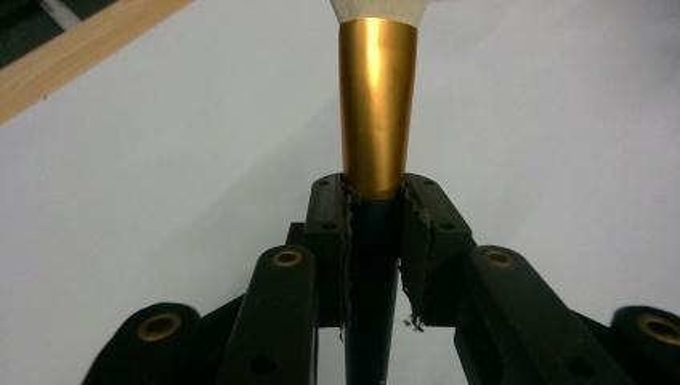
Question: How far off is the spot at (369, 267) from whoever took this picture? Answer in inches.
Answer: The depth is 3.6 in.

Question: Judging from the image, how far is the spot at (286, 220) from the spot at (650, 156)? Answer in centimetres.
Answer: Around 24.1 cm.

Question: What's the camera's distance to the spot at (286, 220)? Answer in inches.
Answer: Maybe 8.6 in.

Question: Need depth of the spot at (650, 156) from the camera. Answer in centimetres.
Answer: Looks like 22.7 cm.

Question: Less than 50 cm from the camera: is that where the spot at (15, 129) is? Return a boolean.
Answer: true

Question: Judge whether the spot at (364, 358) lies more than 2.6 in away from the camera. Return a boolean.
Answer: true

